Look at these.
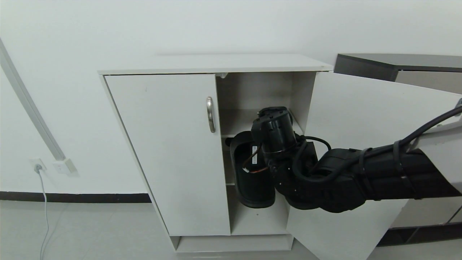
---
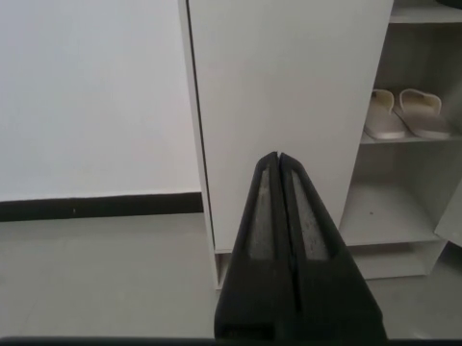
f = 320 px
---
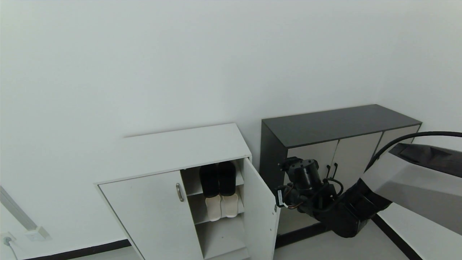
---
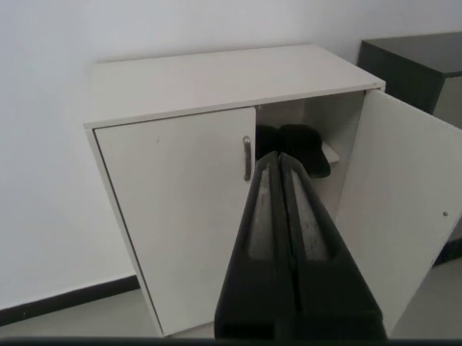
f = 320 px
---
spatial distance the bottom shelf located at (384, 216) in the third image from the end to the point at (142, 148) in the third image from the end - 22.5 inches
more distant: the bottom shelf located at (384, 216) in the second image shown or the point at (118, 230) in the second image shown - the point at (118, 230) in the second image shown
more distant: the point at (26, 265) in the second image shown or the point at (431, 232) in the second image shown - the point at (26, 265) in the second image shown
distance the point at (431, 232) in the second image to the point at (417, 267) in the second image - 4.9 inches
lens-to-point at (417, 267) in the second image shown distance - 27.9 inches
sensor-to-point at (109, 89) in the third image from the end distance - 26.9 inches
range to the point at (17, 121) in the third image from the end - 28.4 inches
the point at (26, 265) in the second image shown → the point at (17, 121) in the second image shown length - 13.4 inches
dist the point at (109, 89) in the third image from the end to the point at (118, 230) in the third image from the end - 14.3 inches
